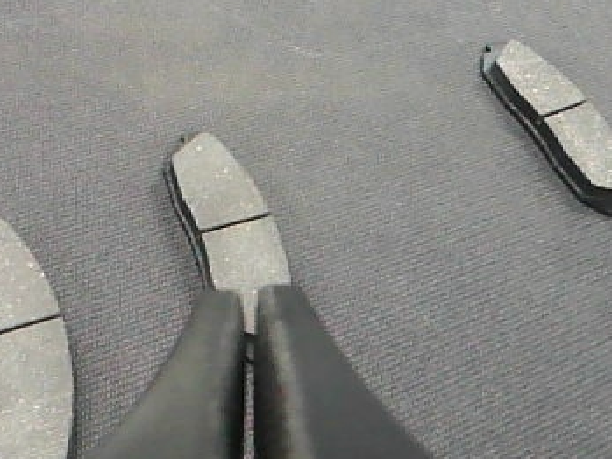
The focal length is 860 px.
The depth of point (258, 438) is 10.1 centimeters.
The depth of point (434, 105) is 43.8 centimeters.
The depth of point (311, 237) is 37.9 centimeters.
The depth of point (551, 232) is 41.2 centimeters.
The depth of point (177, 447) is 8.4 centimeters.
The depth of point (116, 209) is 36.3 centimeters.
